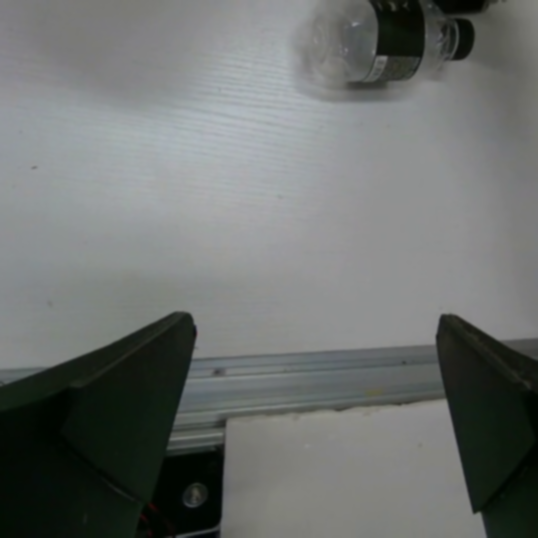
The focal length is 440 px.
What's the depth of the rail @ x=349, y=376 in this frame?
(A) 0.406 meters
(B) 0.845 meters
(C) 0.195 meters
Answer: A
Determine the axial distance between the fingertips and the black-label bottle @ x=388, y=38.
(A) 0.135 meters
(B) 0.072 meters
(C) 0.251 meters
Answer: C
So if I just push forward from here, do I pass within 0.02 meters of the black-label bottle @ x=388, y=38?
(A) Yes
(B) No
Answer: B
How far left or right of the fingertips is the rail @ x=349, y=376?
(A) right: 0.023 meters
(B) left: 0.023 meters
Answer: A
